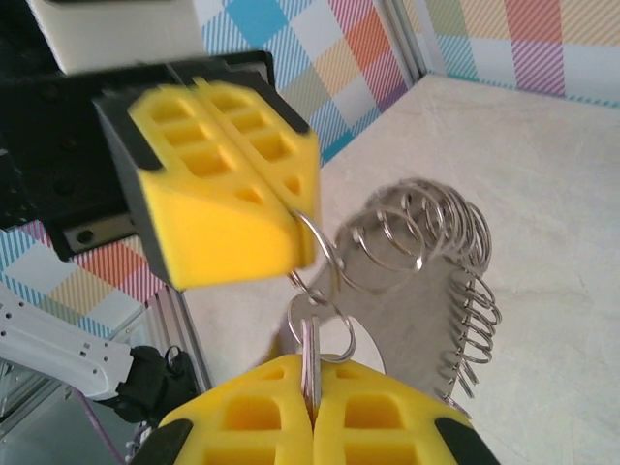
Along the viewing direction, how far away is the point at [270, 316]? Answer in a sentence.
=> The point at [270, 316] appears at a camera distance of 62.4 centimeters.
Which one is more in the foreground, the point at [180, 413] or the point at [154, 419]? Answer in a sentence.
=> Of the point at [180, 413] and the point at [154, 419], the shallower in depth is the point at [180, 413].
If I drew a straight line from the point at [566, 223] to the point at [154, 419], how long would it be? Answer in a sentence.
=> A string stretched from the point at [566, 223] to the point at [154, 419] would measure 59.6 centimeters.
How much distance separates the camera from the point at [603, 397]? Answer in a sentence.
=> The camera is separated from the point at [603, 397] by 34.9 centimeters.
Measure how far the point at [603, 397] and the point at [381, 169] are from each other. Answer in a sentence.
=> The direct distance between the point at [603, 397] and the point at [381, 169] works out to 47.0 centimeters.
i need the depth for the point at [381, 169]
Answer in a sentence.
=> In this image, the depth of the point at [381, 169] is roughly 70.8 centimeters.
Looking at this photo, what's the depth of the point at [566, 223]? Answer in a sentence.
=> The range from the camera to the point at [566, 223] is 46.6 centimeters.
